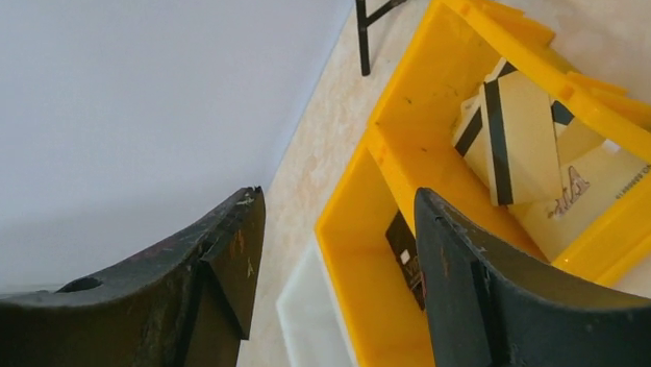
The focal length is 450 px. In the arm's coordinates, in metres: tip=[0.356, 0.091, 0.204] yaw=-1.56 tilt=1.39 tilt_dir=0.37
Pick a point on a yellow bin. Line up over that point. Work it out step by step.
Yellow bin: pixel (423, 161)
Where the gripper would land: (606, 219)
Error right in the image ≈ -0.117 m
Error up in the image ≈ 0.053 m
Image right, in the arm's axes = (cos(yaw), sin(yaw)) = (cos(-1.56), sin(-1.56)) = (0.011, -1.000)
Image up, in the arm's axes = (-sin(yaw), cos(yaw)) = (1.000, 0.011)
Move = error right × image right + error up × image up = -0.117 × (0.011, -1.000) + 0.053 × (1.000, 0.011) = (0.052, 0.118) m
Goal = tip + move = (0.356, 0.091) + (0.052, 0.118) = (0.408, 0.209) m
Distance to move = √(0.052² + 0.118²) = 0.129 m
Lined up already (within 0.02 m)? 0.129 ≥ 0.02, so no
